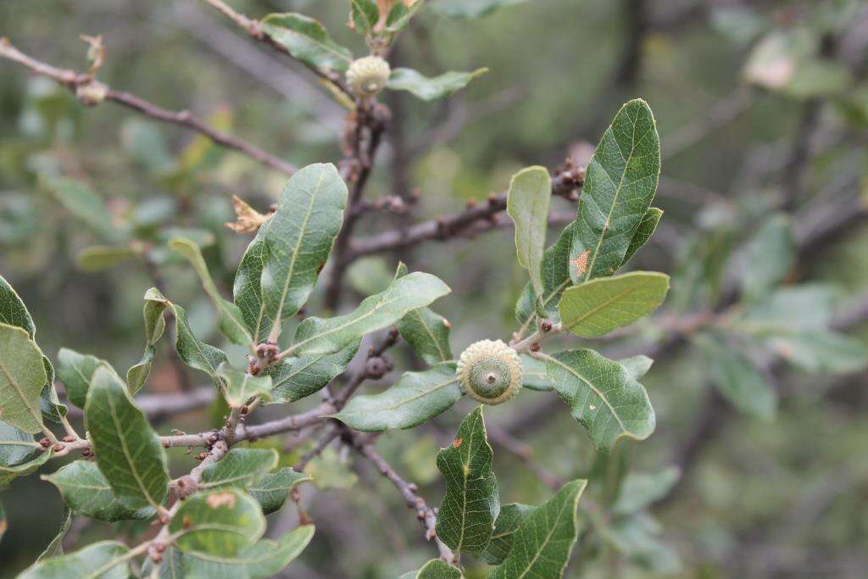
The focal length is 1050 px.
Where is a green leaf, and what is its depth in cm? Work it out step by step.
Location: (616, 192)
Edge pixels: (587, 280), (644, 101)
Size in the image = sqrt((644 - 587)^2 + (280 - 101)^2) = 188 px
Real size ≈ 3.9 cm
Depth = focal length * real size / size in the image = 1050 * 3.9 / 188 = 21.8 cm
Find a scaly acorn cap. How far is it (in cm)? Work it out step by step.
Location: (490, 371)
Edge pixels: (463, 352), (517, 392)
Size in the image = sqrt((517 - 463)^2 + (392 - 352)^2) = 67 px
Real size ≈ 1.4 cm
Depth = focal length * real size / size in the image = 1050 * 1.4 / 67 = 21.9 cm
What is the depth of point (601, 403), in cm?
21.3
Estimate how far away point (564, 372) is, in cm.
22.1
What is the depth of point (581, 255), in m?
0.220
